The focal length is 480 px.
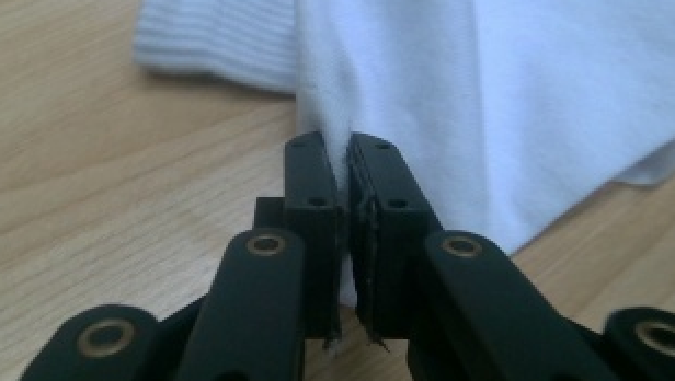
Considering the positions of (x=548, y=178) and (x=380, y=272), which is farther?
(x=548, y=178)

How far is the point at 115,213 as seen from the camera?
4.23 inches

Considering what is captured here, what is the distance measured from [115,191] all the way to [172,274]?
0.025m

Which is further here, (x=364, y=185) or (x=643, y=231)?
(x=643, y=231)

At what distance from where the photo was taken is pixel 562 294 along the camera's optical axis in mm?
115

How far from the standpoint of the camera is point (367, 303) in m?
0.087

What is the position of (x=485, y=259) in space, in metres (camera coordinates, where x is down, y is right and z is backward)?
(0.010, 0.022, -0.073)

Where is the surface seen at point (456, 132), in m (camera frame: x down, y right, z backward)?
(-0.012, 0.025, -0.102)

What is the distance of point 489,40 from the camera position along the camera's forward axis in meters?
0.129

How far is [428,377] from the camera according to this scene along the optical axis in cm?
7.6

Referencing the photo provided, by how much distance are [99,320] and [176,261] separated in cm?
4.5

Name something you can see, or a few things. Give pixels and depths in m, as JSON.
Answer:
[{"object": "ribbed cuff", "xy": [218, 7], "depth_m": 0.123}, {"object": "folded white cotton sock", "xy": [542, 77], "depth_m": 0.125}]

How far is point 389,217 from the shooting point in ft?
0.261

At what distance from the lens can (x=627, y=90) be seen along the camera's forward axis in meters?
0.123

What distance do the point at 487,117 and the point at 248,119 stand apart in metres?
0.061

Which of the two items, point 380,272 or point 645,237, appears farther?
point 645,237

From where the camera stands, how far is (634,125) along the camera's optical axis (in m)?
0.119

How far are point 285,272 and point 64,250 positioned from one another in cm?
6.4
